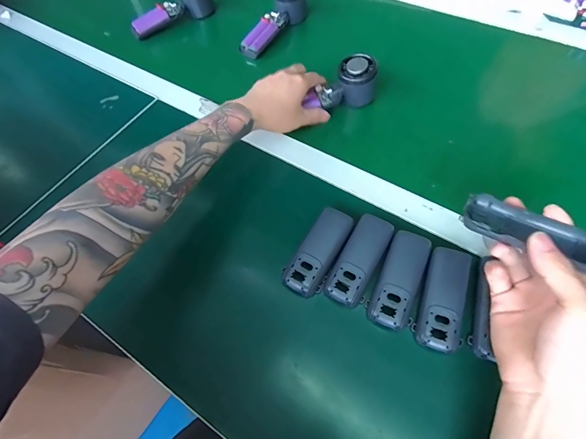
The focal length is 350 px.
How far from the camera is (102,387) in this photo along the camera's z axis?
0.686 metres

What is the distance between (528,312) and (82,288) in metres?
0.371

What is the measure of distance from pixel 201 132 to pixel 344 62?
0.817ft

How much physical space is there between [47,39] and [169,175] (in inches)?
29.89

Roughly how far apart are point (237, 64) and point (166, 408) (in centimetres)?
93.0

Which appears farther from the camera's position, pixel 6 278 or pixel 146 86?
pixel 146 86

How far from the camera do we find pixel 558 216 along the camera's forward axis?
297 millimetres

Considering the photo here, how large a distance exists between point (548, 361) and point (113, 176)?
0.379 m

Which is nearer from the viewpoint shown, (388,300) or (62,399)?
(388,300)

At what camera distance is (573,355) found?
24.4cm

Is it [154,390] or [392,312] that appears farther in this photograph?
[154,390]

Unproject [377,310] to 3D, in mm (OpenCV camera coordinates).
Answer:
(87, 94, 360)

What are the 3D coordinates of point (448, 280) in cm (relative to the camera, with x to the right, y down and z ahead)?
(16.4, 6.4, 36.6)

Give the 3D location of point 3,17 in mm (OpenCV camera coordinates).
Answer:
(-609, -426, 731)

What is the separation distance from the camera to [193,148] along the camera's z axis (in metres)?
0.364

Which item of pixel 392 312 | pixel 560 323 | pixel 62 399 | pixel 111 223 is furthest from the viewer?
pixel 62 399

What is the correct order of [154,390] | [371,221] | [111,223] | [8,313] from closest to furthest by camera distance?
[8,313]
[111,223]
[371,221]
[154,390]

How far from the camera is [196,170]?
37.0 cm

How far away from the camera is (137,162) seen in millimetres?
329

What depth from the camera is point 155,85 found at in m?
1.052

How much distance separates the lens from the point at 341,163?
0.483 m

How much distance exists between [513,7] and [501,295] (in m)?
0.565

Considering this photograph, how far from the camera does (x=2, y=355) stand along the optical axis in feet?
0.681
